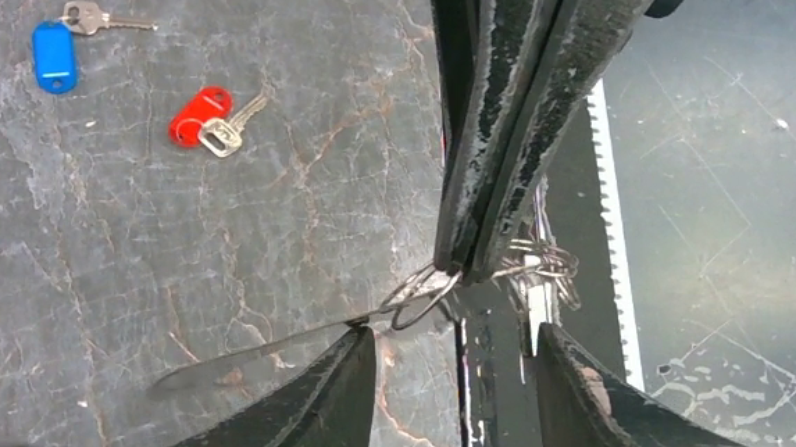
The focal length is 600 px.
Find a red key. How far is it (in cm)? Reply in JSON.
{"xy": [211, 102], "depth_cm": 38.6}
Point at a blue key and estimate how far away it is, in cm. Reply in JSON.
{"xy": [52, 39], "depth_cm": 36.9}
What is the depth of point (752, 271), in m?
0.463
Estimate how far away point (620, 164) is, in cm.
45.8
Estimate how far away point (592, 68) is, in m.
0.097
